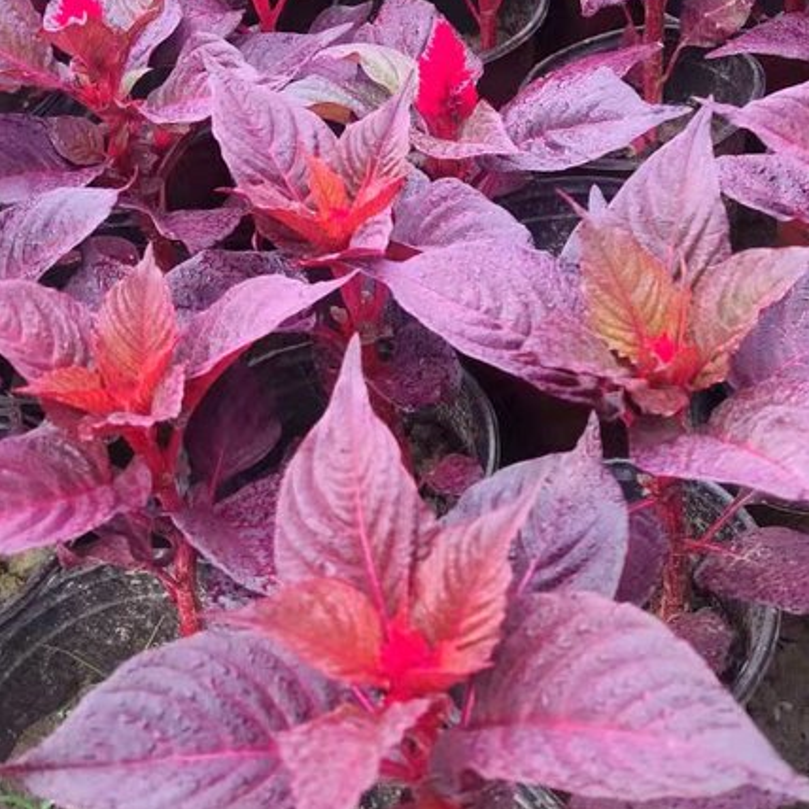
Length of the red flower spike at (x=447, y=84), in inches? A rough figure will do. 2 in
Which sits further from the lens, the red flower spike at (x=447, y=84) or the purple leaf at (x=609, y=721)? The red flower spike
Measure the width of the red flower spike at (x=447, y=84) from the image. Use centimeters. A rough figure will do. 2 cm
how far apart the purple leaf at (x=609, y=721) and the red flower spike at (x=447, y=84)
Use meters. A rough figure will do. 0.29 m
